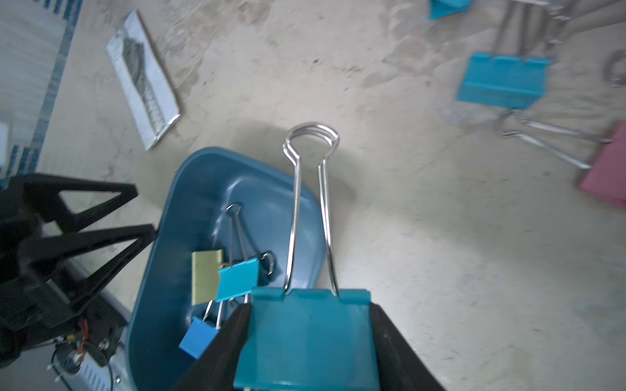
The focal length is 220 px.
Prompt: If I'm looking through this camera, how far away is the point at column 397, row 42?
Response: 217 mm

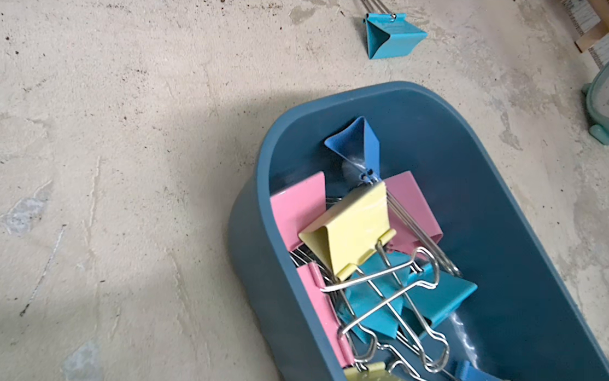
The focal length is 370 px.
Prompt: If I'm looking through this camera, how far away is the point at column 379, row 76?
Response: 319 mm

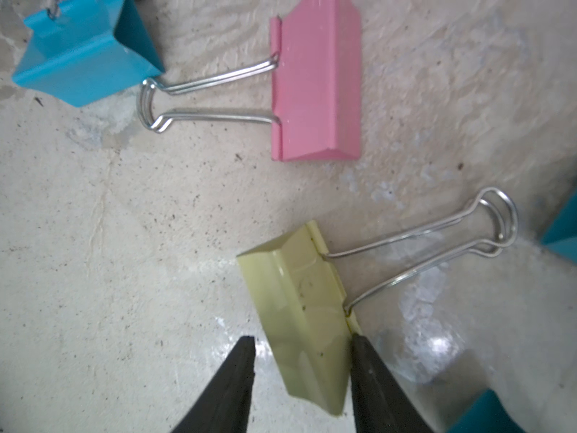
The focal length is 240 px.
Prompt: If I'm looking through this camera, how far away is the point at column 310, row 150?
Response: 83 mm

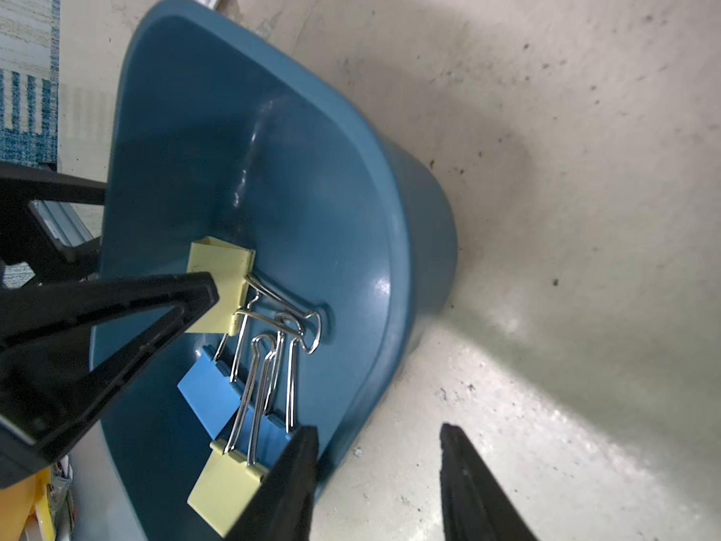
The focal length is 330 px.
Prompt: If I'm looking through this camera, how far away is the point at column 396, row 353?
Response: 76 mm

